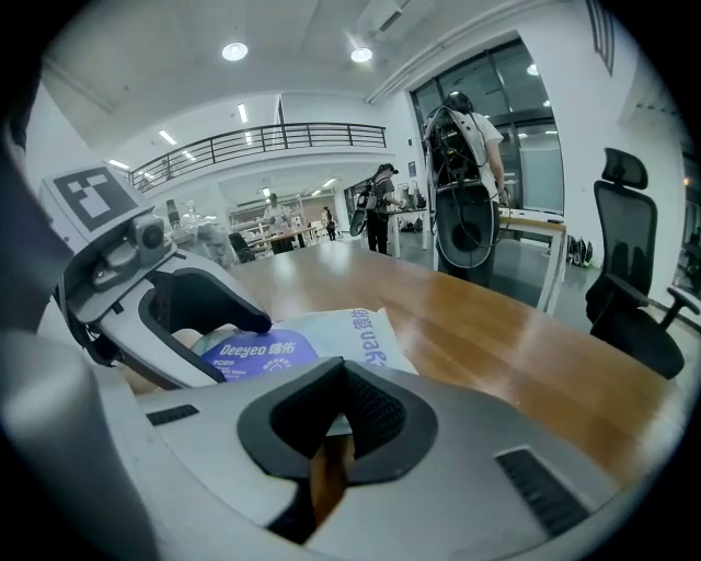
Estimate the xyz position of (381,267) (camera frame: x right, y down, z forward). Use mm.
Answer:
(78, -26, 358)

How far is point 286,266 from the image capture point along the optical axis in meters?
0.50

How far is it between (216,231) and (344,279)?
47.96 inches

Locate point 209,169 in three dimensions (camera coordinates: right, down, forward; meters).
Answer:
(-3.308, -2.687, 2.903)

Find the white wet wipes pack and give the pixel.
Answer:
[367, 335]

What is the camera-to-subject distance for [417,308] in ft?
0.68

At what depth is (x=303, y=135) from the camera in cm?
349.3

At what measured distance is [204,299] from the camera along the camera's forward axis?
128 millimetres

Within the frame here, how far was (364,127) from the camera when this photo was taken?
385.9 cm

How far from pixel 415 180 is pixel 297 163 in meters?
3.19

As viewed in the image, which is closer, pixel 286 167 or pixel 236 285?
pixel 236 285

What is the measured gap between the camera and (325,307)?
0.813 feet

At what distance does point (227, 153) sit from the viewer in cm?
307.2

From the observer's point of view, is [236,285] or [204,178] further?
[204,178]

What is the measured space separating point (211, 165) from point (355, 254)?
4862 mm

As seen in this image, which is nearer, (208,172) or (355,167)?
(208,172)

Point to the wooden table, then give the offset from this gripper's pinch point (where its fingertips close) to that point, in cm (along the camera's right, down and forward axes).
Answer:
[482, 329], offset (15.5, 0.1, 3.9)

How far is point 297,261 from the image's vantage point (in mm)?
537

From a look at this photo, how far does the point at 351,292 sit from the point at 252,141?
5.14 metres
